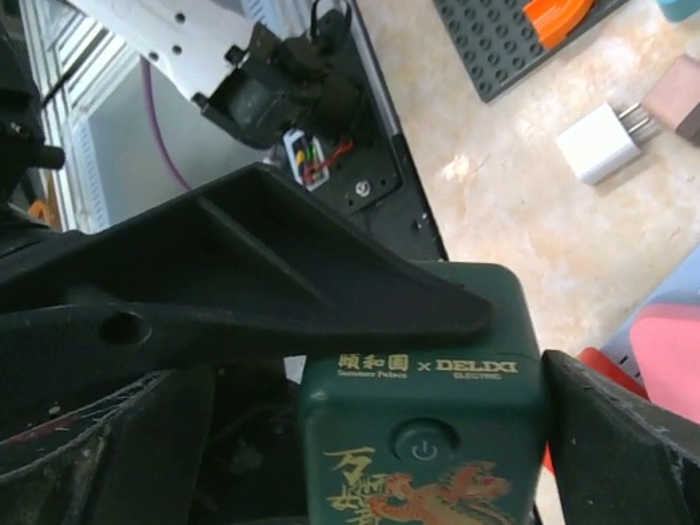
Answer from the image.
<question>Is the dark green cube plug @ x=425, y=417 left or right of the gripper, and by how much?</question>
<answer>1.1 centimeters right</answer>
